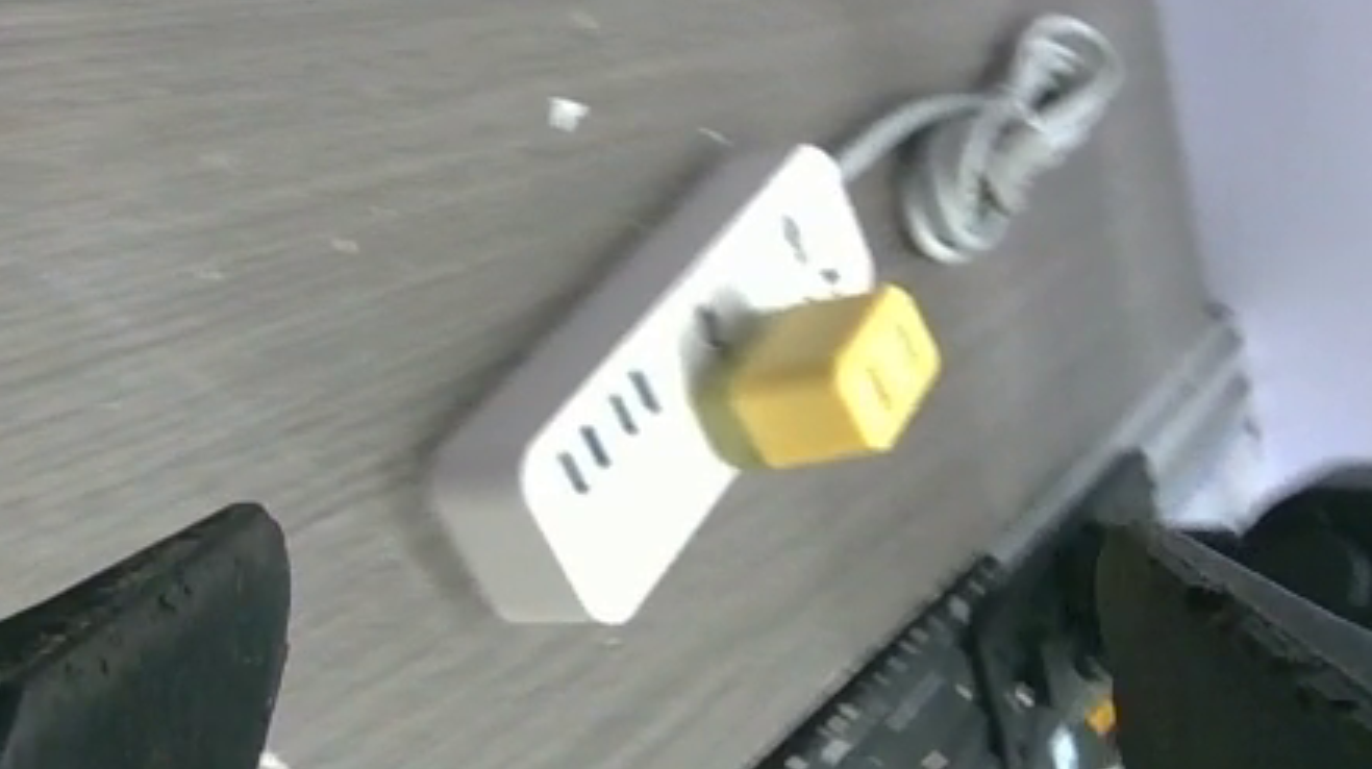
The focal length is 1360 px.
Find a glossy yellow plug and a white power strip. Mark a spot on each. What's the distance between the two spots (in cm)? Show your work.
Glossy yellow plug: pixel (814, 395), depth ~ 30.7 cm
White power strip: pixel (585, 473), depth ~ 29.9 cm
Gap in the image plane ~ 5.4 cm
Depth gap = 30.7 - 29.9 = 0.8 cm
Straight-line distance = sqrt(gap in the image plane**2 + depth gap**2) = sqrt(5.4**2 + 0.8**2) = 5.5 cm
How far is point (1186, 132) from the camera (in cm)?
77.4
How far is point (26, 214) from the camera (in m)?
0.234
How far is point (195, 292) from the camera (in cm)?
25.9
